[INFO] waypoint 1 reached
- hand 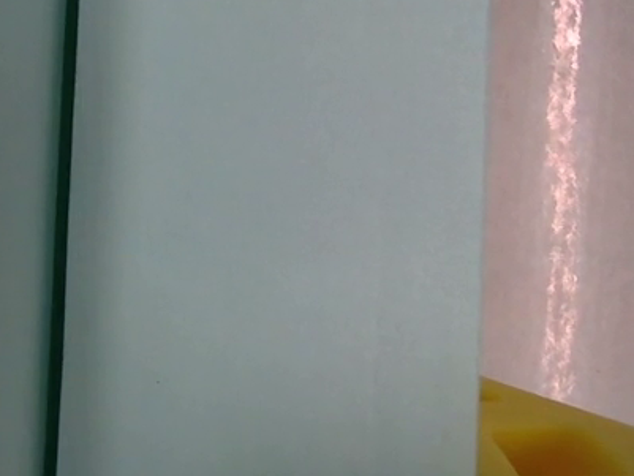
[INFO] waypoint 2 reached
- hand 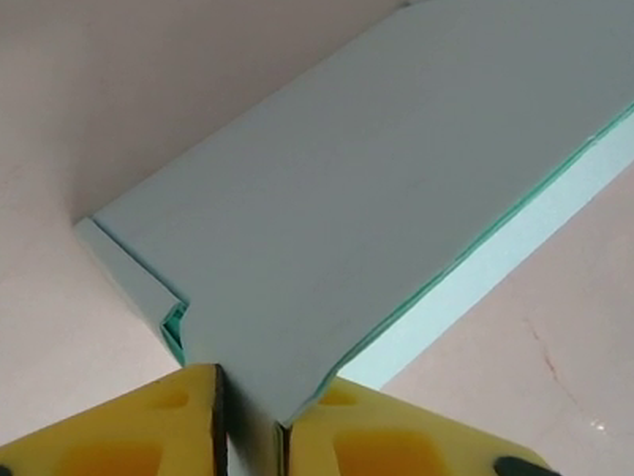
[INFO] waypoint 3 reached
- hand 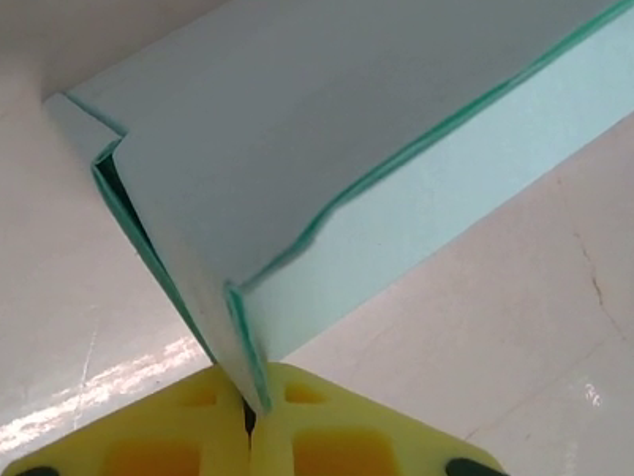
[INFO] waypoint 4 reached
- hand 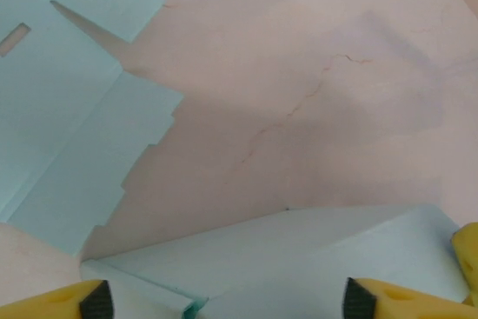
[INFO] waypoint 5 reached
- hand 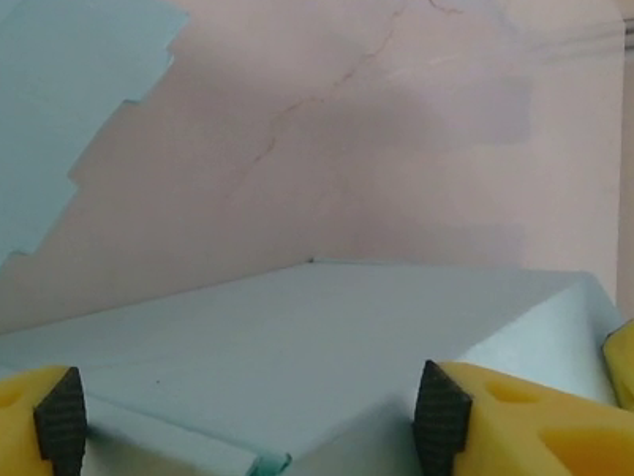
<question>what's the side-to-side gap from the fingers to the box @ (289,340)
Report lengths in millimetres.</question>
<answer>right by 8</answer>
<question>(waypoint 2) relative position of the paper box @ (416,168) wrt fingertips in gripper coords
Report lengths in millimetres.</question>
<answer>right by 29 / up by 23 / forward by 31</answer>
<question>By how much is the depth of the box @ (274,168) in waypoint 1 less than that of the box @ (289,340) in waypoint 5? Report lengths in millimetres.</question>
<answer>66</answer>
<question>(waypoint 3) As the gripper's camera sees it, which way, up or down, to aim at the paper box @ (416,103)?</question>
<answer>up</answer>
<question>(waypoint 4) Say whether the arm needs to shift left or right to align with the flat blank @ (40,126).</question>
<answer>left</answer>
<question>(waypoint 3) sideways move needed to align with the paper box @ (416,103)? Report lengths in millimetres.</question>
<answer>right by 18</answer>
